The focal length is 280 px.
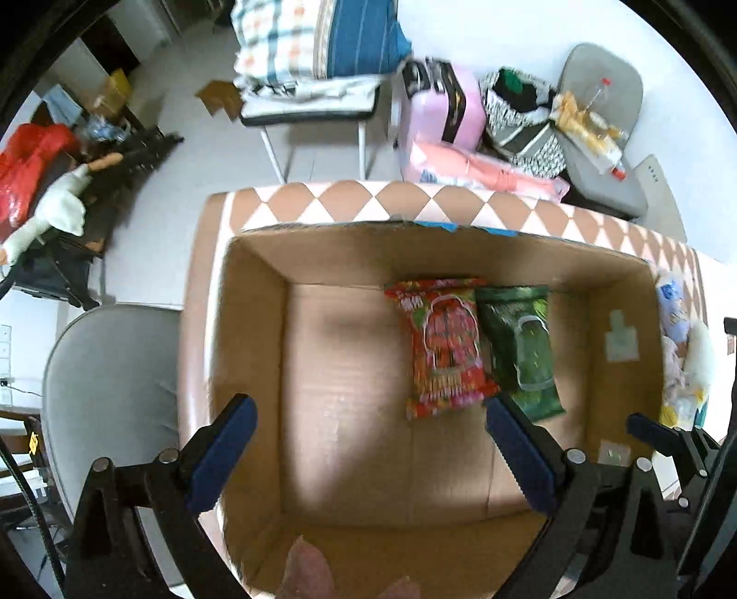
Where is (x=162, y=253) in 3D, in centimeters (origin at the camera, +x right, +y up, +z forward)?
(-96.2, 26.8, 104.0)

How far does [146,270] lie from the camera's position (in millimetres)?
1027

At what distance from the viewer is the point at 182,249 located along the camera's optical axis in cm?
104.4

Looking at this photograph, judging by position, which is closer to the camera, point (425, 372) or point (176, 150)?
point (425, 372)

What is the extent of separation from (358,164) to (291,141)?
14.02 inches

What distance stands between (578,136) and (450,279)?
0.881 metres

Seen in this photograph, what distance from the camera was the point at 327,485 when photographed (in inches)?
9.66

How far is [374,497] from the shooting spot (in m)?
0.243

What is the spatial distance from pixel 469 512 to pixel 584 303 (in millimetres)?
278

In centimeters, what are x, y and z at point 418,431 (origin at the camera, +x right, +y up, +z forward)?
(4.8, -11.8, 25.6)

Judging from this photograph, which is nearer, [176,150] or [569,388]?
[569,388]

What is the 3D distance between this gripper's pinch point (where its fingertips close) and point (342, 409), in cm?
14.5

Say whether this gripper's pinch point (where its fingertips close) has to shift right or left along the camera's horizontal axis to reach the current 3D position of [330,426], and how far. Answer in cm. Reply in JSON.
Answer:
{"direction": "left", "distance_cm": 3.7}

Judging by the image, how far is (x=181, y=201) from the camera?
108.0cm

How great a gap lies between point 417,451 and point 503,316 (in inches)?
6.13

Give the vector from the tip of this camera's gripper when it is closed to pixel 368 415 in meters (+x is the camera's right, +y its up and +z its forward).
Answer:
(-0.001, -0.065, 0.128)

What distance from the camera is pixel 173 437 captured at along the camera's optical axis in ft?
0.863

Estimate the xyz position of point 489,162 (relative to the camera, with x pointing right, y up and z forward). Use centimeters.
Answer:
(37.3, 46.1, 73.8)

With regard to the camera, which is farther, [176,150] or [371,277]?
[176,150]

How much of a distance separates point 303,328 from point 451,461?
0.201 meters

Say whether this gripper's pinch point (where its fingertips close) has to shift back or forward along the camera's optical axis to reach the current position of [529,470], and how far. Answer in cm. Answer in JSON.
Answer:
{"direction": "back", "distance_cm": 6.0}

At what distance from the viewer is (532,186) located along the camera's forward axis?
2.375ft

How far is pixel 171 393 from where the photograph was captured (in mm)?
276

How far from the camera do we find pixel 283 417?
25.6 centimetres

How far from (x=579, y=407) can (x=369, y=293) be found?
0.282 m
